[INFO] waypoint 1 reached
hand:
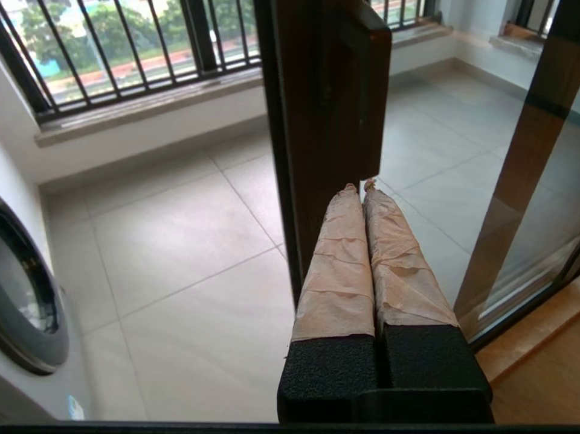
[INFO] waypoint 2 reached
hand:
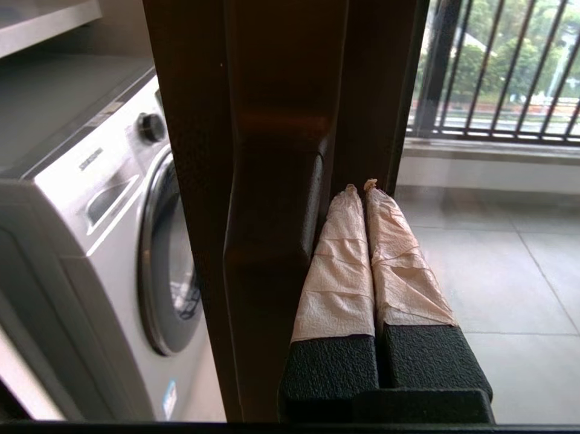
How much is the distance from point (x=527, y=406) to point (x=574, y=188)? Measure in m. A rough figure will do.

1.3 m.

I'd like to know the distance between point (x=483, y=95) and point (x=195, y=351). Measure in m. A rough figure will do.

1.8 m.

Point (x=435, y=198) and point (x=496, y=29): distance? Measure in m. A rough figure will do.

0.8 m.

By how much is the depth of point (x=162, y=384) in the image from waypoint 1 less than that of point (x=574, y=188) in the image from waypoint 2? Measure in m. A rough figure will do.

0.7 m.

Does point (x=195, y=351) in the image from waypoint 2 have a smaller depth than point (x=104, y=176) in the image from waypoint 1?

Yes.

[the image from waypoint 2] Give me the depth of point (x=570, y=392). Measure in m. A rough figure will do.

1.2 m.

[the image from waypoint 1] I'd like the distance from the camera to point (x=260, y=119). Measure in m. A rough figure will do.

2.3 m.

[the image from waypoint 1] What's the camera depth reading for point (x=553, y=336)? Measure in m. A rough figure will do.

1.1 m.

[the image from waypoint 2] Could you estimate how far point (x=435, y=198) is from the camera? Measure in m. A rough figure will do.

2.1 m.

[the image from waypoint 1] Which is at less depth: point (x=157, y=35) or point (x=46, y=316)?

Point (x=46, y=316).

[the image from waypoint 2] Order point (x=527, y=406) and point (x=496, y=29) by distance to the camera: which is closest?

Point (x=527, y=406).

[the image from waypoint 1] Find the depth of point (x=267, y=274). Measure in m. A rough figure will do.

1.6 m.

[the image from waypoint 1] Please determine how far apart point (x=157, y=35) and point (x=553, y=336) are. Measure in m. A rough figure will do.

2.2 m.

